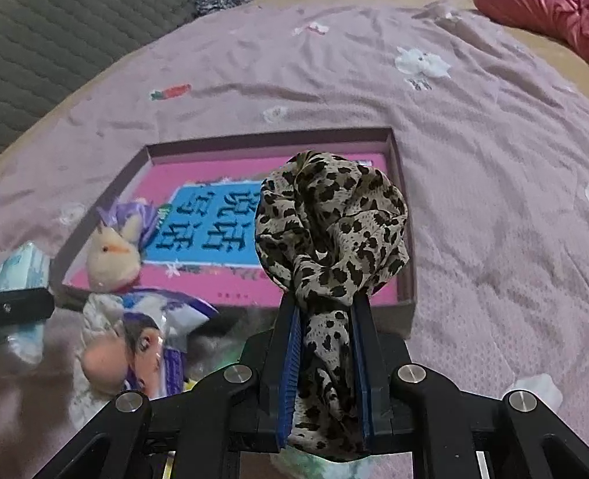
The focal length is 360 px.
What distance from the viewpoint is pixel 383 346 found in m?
0.088

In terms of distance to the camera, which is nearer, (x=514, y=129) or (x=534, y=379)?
(x=534, y=379)

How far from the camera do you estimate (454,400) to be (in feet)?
0.212

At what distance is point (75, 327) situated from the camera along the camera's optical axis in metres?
0.257

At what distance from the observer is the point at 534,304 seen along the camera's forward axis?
218 mm

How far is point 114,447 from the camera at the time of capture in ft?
0.179

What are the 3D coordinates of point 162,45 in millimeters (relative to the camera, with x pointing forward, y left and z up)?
(759, 342, 473)

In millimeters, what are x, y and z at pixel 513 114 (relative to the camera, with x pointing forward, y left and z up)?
(383, -282, 159)

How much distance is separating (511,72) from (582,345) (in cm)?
46.2

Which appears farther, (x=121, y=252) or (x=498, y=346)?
(x=121, y=252)

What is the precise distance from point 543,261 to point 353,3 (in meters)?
0.995

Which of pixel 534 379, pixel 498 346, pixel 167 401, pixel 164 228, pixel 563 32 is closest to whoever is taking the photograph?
pixel 167 401

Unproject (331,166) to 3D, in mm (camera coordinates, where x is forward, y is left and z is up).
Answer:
(132, -14, 27)

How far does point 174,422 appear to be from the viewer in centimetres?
6.8

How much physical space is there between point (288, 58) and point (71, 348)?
55.8 cm

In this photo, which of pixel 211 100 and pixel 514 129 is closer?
pixel 514 129

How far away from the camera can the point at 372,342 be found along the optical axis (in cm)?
8.8

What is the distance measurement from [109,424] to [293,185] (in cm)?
10.7

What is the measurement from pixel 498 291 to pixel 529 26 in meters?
0.880

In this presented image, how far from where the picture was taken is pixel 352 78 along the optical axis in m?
0.498

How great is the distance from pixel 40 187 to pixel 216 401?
50.4 cm

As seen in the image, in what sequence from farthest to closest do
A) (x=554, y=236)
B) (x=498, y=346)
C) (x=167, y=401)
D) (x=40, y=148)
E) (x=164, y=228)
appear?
(x=40, y=148)
(x=164, y=228)
(x=554, y=236)
(x=498, y=346)
(x=167, y=401)

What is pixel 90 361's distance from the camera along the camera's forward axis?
191mm
